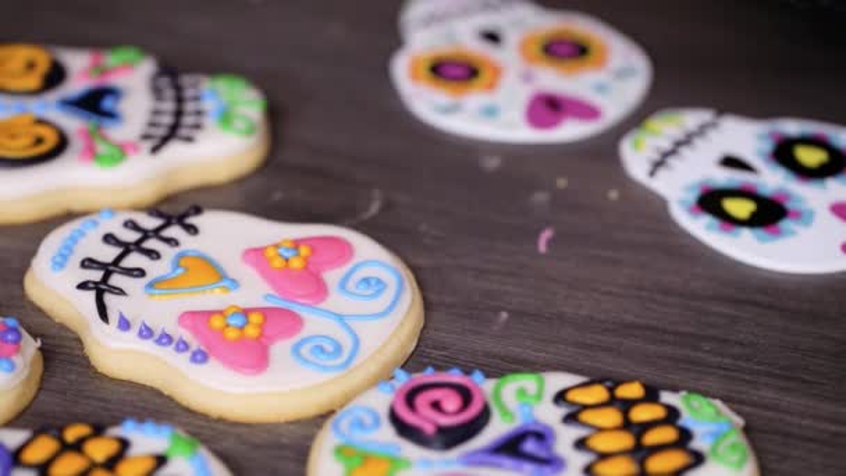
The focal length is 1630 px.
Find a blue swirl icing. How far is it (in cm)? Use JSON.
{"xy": [352, 290], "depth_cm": 44.3}
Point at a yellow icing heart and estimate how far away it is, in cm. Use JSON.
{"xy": [191, 274], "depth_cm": 44.3}
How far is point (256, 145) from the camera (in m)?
0.505
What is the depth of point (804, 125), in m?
0.527
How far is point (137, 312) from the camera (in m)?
0.435
